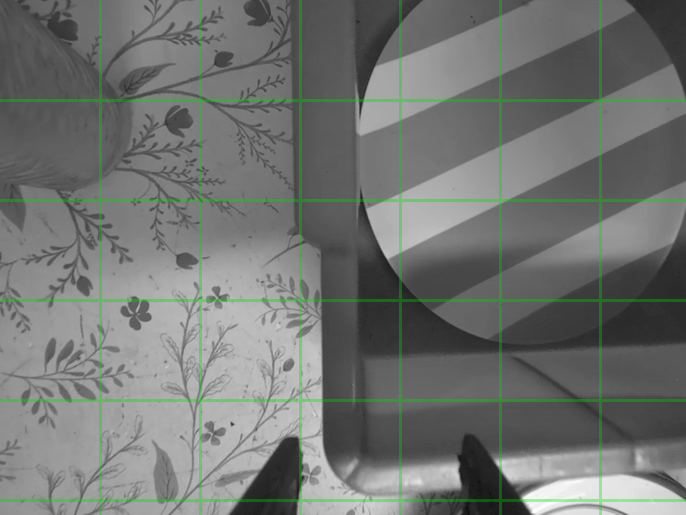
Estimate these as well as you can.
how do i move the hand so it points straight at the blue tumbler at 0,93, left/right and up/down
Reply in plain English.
I'd say 0.129m left and 0.084m up.
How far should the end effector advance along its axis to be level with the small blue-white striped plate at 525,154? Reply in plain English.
Roughly 0.143m ahead of the tips.
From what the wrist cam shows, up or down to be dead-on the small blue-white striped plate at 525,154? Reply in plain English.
It's up.
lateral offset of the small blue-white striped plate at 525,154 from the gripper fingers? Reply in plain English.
Something like 0.091m right.
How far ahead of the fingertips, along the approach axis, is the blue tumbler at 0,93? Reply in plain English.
Approx. 0.069m.
